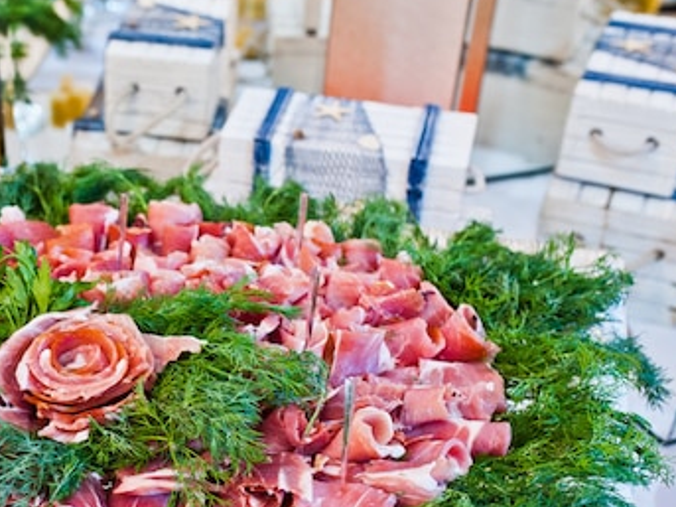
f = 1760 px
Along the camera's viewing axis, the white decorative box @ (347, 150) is 1.100 m out.
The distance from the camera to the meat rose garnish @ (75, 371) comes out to 0.844 m.
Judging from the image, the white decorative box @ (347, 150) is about 0.157 m long.
